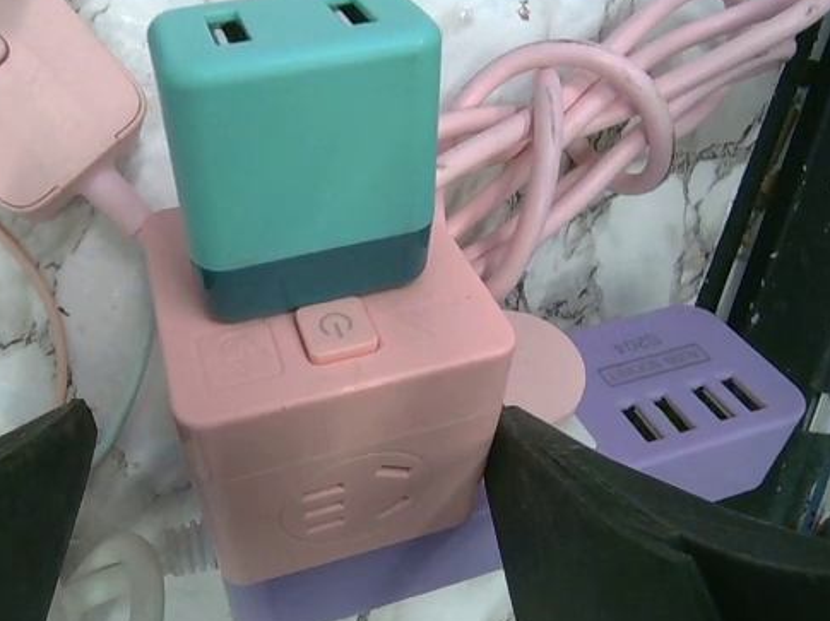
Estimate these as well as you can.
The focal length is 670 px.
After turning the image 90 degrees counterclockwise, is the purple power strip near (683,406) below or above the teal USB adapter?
Above.
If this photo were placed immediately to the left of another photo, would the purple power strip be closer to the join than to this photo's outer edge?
Yes.
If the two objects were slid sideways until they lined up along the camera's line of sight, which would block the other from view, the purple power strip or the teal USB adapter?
The teal USB adapter.
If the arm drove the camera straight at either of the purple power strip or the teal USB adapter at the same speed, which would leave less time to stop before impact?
The teal USB adapter.
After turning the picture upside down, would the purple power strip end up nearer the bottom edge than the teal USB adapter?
No.
